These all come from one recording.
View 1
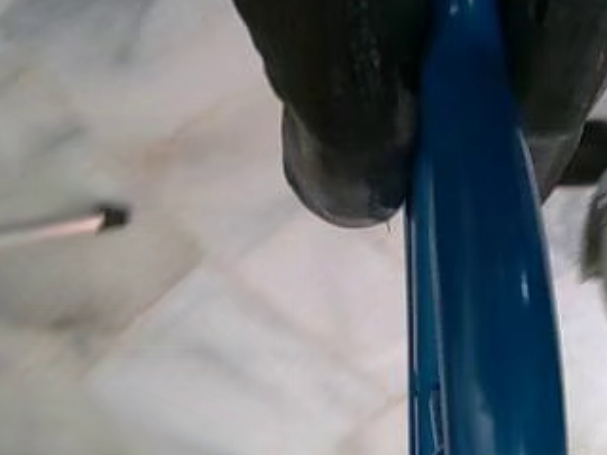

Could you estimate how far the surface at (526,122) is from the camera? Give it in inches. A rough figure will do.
3 inches.
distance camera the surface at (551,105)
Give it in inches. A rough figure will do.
3 inches.
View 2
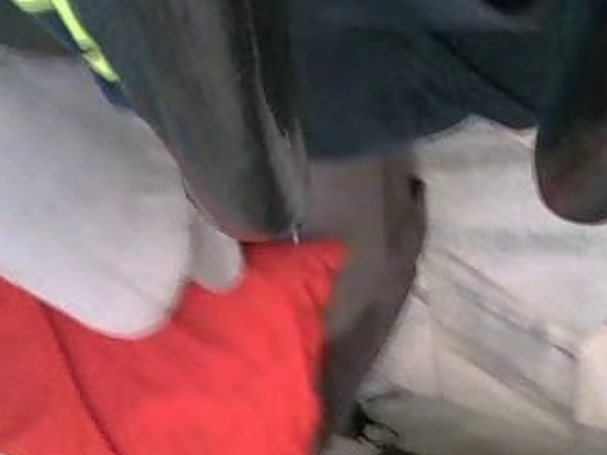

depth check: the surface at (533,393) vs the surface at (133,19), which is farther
The surface at (533,393).
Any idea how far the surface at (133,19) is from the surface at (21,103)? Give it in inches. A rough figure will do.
25 inches.
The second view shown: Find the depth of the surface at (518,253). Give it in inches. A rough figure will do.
48 inches.
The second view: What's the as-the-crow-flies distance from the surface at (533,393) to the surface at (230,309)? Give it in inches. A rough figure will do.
33 inches.
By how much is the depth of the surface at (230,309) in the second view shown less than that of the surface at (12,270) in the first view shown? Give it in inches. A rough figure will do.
5 inches.
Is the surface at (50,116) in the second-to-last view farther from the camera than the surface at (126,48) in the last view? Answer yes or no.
Yes.
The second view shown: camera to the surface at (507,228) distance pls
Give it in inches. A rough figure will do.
47 inches.
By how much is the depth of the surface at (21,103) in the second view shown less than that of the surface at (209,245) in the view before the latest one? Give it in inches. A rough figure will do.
8 inches.
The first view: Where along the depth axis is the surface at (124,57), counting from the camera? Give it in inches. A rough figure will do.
32 inches.
